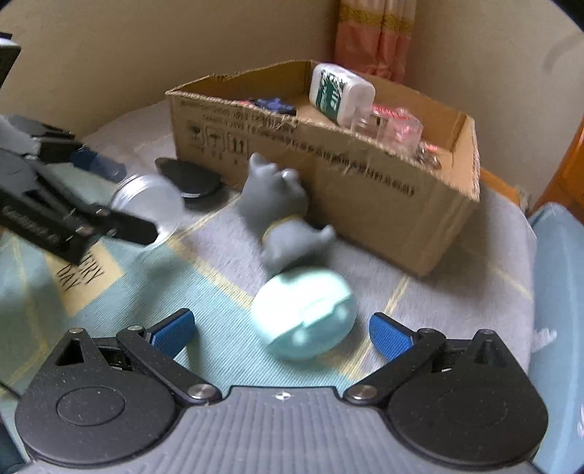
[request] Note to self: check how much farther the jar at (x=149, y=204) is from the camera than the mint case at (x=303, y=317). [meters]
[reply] 0.040 meters
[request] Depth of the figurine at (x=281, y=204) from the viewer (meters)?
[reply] 0.158 meters
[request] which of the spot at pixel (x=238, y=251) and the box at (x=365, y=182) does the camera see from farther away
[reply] the spot at pixel (x=238, y=251)
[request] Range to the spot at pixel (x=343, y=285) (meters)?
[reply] 0.133 meters
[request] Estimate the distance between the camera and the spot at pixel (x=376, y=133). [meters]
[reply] 0.245 meters
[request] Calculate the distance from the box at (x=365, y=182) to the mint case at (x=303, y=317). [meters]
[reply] 0.088 meters
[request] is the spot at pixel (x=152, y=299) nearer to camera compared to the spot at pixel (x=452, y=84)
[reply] yep
